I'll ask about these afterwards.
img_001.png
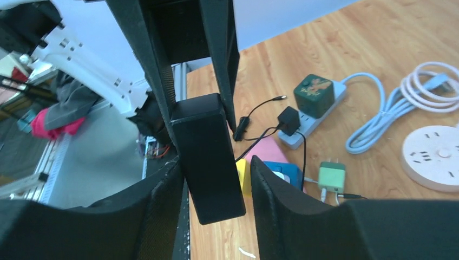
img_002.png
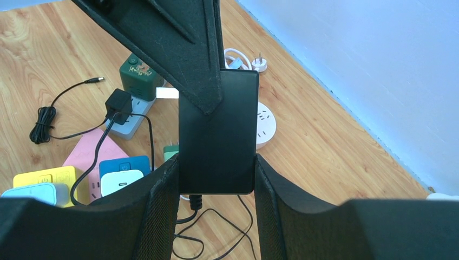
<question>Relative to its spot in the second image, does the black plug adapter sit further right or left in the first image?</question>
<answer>Right</answer>
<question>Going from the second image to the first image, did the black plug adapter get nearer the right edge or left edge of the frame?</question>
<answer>Right edge</answer>
